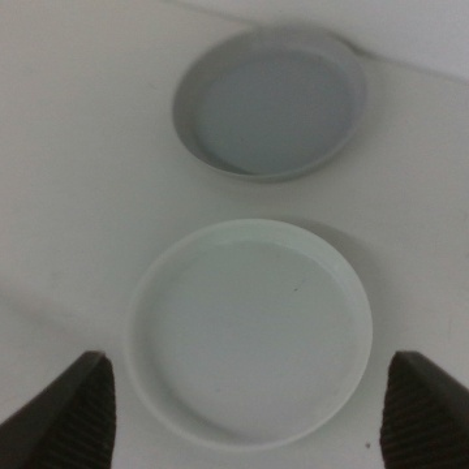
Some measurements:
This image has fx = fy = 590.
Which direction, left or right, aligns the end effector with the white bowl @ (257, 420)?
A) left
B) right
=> B)
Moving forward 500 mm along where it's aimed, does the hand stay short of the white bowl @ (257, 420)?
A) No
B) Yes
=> A)
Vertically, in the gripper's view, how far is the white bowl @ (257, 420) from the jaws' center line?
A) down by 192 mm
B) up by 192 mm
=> A)
